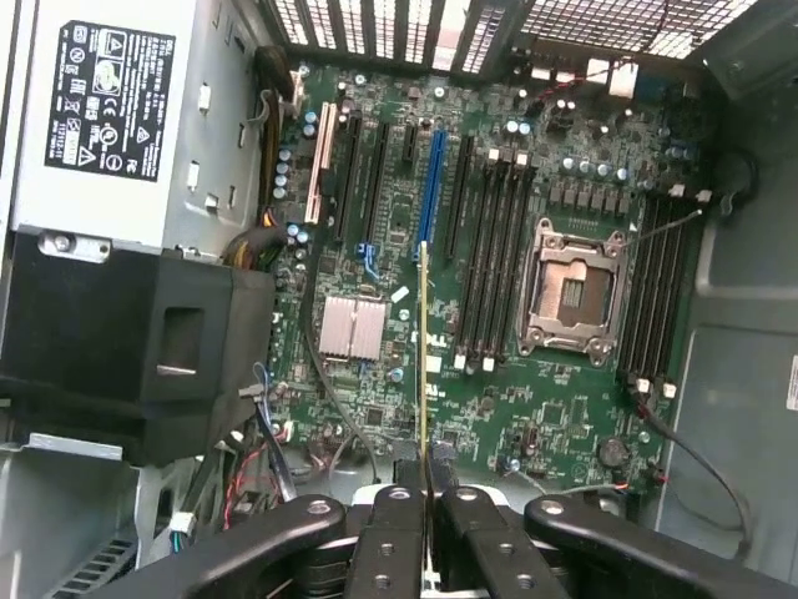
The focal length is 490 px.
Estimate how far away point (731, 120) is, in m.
0.354
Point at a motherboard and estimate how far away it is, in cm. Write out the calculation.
Location: (533, 190)
Opposite edges: (460, 467), (498, 85)
Apparent span = √((498 − 460)² + (467 − 85)²) = 384 px
True span ≈ 28.6 cm
Distance from the camera = focal length × true span / apparent span = 490 × 28.6 / 384 = 36.5 cm
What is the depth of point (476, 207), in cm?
36.2
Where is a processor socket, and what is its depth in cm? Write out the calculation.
Location: (571, 286)
Opposite edges: (564, 348), (579, 238)
Apparent span = √((579 − 564)² + (348 − 238)²) = 111 px
True span ≈ 8.2 cm
Distance from the camera = focal length × true span / apparent span = 490 × 8.2 / 111 = 36.2 cm
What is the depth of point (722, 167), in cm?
35.7
